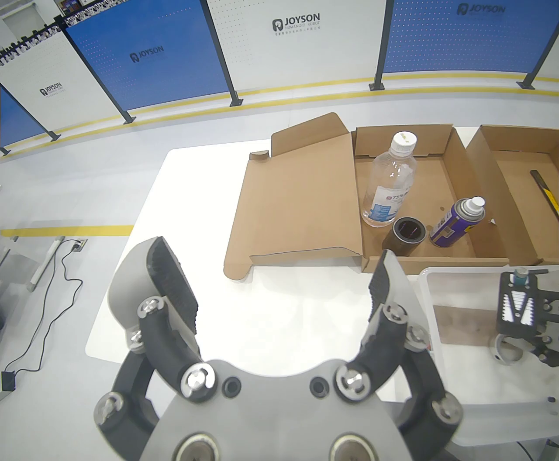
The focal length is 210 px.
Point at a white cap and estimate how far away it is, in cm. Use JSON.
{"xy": [404, 141], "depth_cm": 27.1}
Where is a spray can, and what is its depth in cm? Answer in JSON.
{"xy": [468, 211], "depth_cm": 29.4}
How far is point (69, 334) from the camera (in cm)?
125.9
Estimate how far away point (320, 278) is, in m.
0.39
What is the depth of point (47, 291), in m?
1.47
